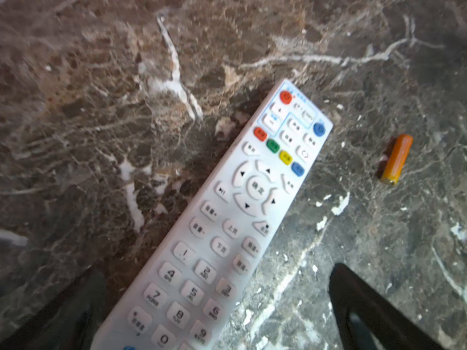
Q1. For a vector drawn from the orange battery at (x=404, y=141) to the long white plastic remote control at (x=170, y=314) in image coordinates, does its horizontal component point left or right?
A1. Left

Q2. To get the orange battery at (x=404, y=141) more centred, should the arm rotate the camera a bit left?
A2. No

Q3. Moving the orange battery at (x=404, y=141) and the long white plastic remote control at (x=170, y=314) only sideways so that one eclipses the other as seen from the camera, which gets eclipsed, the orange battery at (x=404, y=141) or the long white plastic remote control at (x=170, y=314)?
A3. The orange battery

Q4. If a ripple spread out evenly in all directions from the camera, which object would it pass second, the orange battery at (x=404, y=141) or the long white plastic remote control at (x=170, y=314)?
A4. The orange battery

